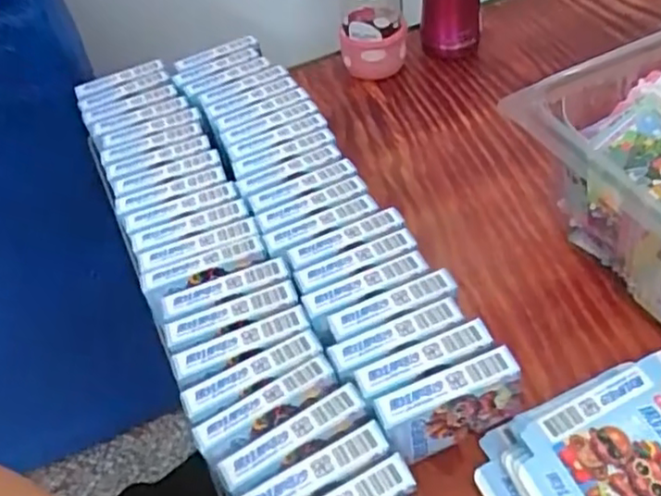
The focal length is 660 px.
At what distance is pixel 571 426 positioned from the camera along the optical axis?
1.368 feet

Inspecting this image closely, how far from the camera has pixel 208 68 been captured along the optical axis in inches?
27.12

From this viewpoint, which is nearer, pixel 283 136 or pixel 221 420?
pixel 221 420

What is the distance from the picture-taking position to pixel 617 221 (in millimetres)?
468

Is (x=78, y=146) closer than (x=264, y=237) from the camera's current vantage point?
No

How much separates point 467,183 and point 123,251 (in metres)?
0.474

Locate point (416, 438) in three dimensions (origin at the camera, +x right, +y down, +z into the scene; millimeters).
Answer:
(53, 118, 407)

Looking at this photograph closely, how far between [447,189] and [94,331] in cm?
56.4

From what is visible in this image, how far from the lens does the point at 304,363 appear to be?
426 millimetres

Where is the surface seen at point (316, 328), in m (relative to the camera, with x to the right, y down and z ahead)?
(-0.009, 0.054, 0.446)

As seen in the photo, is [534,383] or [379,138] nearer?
[534,383]

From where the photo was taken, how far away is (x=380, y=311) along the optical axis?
17.59 inches

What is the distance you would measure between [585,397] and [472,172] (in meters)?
0.253

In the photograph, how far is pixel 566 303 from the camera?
0.513 metres

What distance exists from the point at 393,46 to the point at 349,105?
0.272 feet

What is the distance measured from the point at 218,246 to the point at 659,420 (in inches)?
13.05

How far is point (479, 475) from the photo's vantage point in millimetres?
417

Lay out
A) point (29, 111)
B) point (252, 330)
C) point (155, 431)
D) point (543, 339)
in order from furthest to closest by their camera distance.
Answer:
point (155, 431) → point (29, 111) → point (543, 339) → point (252, 330)

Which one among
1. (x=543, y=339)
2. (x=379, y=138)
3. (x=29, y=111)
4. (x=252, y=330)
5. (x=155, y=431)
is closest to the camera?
(x=252, y=330)

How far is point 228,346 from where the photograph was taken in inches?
17.44

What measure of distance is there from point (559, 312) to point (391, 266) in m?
0.147

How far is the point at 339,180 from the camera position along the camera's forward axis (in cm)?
54.0

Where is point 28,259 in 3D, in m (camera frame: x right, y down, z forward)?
(-0.386, 0.014, 0.874)
